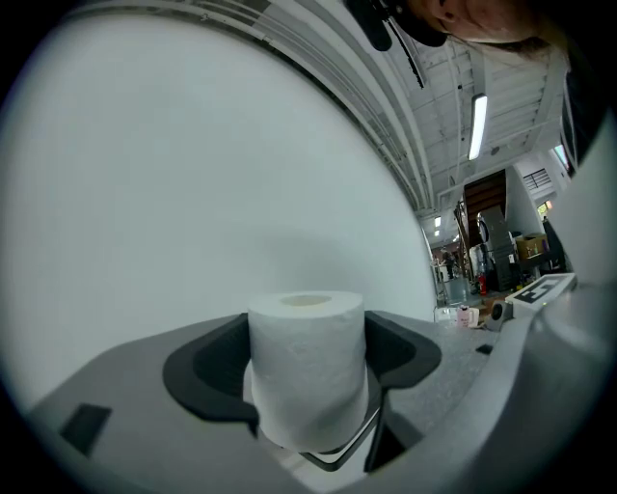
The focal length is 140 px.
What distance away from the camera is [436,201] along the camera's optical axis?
2593 mm

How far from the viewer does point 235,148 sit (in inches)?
7.49

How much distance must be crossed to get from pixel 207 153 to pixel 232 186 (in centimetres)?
6.3

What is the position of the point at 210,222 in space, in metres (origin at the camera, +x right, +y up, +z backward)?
(-0.110, 0.025, -0.144)

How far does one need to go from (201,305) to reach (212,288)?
0.82 inches

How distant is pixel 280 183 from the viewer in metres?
0.234

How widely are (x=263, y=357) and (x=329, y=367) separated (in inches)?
1.44

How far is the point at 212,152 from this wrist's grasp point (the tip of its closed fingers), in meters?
0.239

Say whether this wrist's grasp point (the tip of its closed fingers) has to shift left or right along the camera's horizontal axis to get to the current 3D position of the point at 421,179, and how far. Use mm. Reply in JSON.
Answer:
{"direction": "right", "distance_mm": 1860}

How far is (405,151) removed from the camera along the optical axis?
56.99 inches

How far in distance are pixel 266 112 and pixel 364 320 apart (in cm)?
43.4

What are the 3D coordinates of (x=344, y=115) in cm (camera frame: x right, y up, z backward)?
(30.1, 108.8, -95.8)

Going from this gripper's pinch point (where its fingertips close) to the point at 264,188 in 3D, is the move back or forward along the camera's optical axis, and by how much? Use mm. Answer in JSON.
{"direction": "forward", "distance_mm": 99}

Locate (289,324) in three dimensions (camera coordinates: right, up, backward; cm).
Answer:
(-0.9, -3.7, -6.2)

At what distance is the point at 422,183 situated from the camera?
78.94 inches

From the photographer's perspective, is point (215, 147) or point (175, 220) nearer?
point (175, 220)

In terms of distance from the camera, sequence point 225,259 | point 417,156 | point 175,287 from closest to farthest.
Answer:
point 175,287, point 225,259, point 417,156

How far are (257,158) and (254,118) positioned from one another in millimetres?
127

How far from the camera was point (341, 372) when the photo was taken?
0.207ft

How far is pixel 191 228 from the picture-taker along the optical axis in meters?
0.128

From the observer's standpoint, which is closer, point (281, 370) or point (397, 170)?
point (281, 370)

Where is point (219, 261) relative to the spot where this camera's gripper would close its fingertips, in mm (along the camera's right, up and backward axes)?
(-103, 35, -31)

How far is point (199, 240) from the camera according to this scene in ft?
0.431

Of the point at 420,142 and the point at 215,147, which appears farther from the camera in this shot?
the point at 420,142

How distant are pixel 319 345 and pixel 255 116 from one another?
1.286 feet

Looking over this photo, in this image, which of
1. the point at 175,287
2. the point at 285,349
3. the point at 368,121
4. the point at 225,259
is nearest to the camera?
the point at 285,349

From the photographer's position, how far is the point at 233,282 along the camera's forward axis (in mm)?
145
